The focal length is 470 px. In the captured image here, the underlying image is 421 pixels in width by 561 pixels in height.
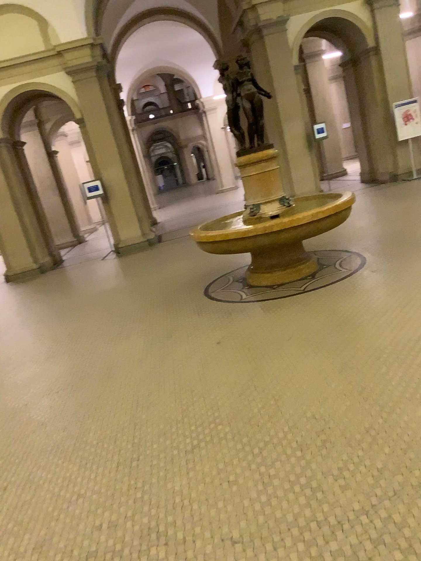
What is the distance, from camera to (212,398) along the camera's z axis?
10.3 feet

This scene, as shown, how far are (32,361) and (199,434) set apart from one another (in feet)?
8.68

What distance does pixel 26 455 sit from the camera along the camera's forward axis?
300 cm

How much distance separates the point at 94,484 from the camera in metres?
2.51

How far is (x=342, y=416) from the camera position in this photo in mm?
2566

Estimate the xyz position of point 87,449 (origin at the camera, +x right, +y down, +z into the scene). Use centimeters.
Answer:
(-75, 108, 288)

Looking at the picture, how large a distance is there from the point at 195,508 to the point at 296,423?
0.77 meters

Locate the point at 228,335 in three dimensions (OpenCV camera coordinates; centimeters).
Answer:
(17, 55, 420)

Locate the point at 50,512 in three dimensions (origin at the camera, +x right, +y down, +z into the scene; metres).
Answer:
(-0.82, 1.22, 2.39)

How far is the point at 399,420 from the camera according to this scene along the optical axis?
2.39m

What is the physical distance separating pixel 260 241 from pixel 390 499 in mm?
3065

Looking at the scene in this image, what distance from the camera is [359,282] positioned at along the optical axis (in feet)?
15.3

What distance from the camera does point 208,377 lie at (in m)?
3.47

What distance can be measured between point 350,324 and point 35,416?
2.58 metres

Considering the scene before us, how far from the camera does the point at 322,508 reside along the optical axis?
6.44 feet

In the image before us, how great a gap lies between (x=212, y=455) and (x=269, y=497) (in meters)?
0.47

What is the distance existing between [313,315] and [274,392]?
4.31 feet

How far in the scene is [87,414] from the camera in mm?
3367
